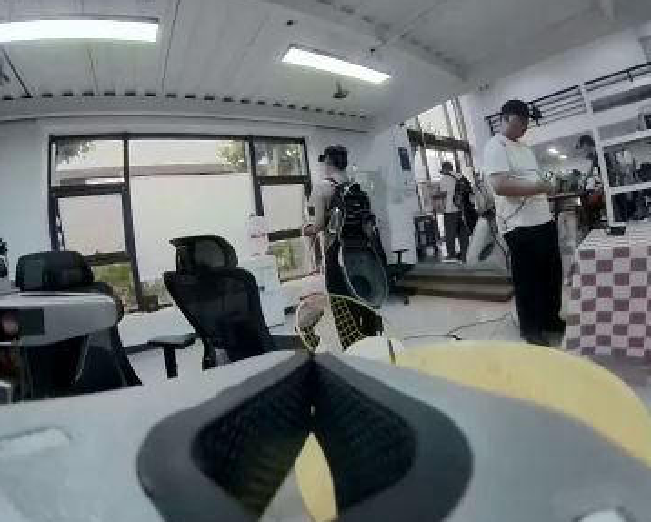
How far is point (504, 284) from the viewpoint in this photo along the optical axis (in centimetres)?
294.2

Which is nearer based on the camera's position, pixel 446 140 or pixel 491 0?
pixel 491 0

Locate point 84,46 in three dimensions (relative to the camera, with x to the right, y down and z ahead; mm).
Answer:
(-2218, -1895, 1496)

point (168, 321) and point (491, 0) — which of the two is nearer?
point (491, 0)

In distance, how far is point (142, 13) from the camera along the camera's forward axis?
1.400 m

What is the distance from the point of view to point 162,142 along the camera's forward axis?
3.159 metres

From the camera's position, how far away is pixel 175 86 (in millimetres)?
2587

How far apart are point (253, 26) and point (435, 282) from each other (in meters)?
3.673

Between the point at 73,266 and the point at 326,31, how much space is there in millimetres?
2850

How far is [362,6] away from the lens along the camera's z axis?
6.015 feet

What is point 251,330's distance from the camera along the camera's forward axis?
1.139 meters

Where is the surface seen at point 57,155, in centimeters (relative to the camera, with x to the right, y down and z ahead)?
(-343.8, -122.9, 242.3)

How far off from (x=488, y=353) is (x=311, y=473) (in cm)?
51.7

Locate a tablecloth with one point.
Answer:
(639, 291)

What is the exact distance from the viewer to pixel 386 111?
4303mm

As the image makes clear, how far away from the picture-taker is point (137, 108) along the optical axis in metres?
2.603

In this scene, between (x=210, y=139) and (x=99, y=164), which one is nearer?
(x=99, y=164)

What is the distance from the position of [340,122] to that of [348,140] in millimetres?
348
